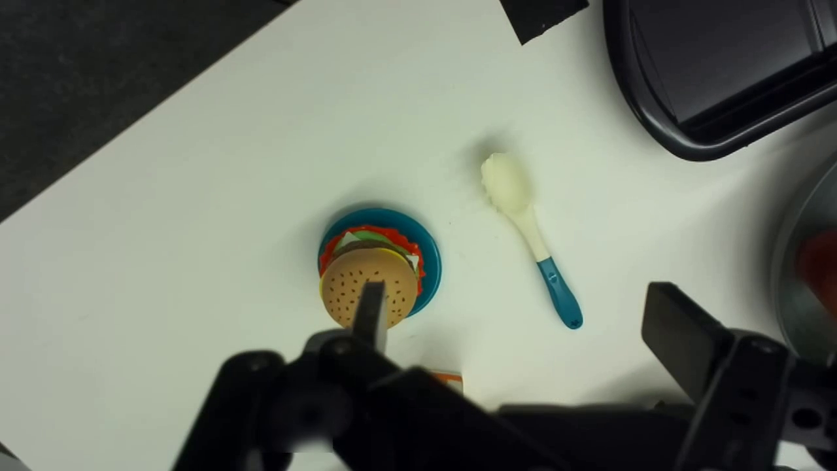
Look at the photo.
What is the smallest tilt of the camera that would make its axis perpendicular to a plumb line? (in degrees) 70°
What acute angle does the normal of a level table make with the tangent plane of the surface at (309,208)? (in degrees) 90°
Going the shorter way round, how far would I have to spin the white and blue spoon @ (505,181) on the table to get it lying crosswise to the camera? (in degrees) 60°
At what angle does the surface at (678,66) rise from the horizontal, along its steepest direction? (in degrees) 3°
